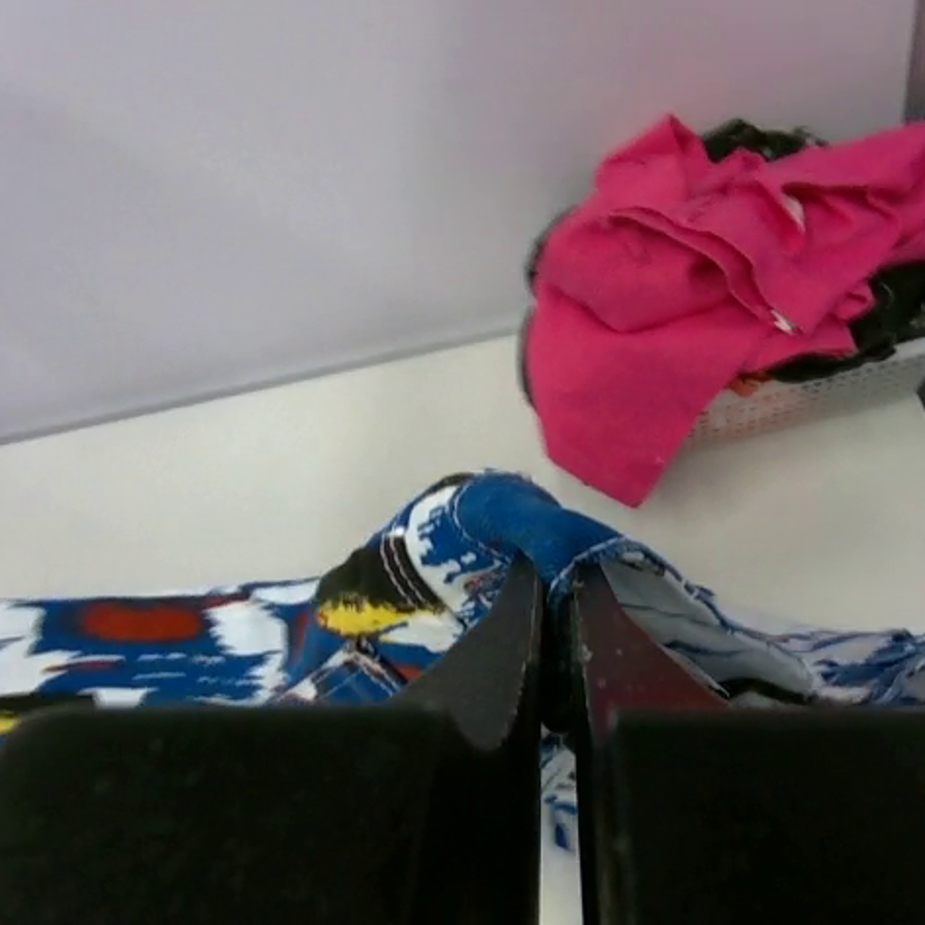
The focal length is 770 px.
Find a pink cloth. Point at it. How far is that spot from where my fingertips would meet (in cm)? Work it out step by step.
Where the fingertips would meet: pixel (557, 563), depth ~ 14.9 cm
Pink cloth: pixel (698, 273), depth ~ 53.2 cm
Ahead = object depth - fingertip depth = 53.2 - 14.9 = 38.3 cm
Right of the fingertips ~ 9.3 cm
Down from the fingertips ~ -14.8 cm
Distance = sqrt(ahead**2 + right**2 + down**2) = sqrt(38.3**2 + 9.3**2 + (-14.8)**2) = 42.1 cm
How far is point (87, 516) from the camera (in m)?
0.830
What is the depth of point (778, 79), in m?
0.682
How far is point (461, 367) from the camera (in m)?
0.841
